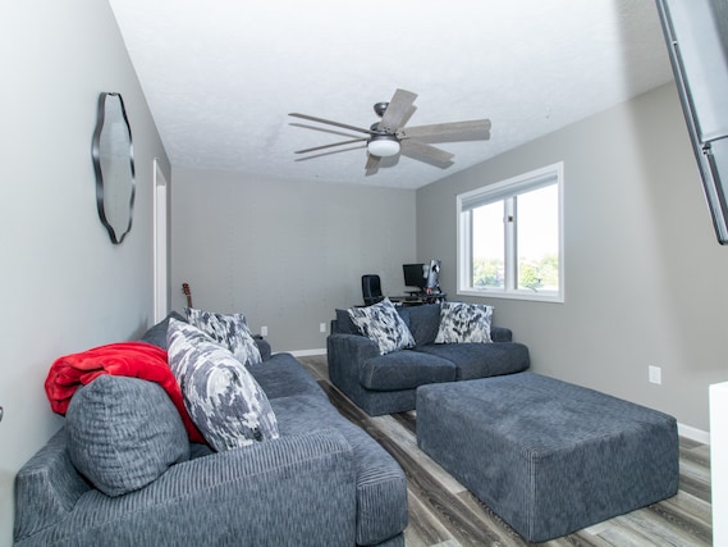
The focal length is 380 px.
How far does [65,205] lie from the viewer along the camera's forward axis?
127 centimetres

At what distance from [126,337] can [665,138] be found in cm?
372

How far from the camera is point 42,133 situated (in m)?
1.11

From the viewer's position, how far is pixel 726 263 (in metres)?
2.40

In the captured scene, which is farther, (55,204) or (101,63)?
(101,63)

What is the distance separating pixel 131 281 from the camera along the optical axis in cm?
233

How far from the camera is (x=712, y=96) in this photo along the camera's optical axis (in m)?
0.45

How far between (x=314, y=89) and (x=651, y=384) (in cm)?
322

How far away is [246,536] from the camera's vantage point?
0.98 m

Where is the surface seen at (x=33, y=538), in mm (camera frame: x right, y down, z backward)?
(-743, 595, -848)

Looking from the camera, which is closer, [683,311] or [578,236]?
[683,311]

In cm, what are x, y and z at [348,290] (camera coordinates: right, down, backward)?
(-22, 24, -542)

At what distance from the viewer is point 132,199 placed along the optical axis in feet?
7.26

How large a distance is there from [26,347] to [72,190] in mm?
600

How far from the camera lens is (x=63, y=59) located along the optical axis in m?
1.27

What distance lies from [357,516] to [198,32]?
94.3 inches

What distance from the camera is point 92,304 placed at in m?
1.56

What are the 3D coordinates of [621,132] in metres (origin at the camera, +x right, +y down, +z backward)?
(1.96, -1.08, -2.94)

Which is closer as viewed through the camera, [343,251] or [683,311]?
[683,311]

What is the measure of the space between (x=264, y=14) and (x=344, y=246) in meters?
3.62

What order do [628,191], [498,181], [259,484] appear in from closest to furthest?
1. [259,484]
2. [628,191]
3. [498,181]

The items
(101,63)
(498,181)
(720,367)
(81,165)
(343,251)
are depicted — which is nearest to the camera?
(81,165)

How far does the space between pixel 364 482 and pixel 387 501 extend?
0.31ft
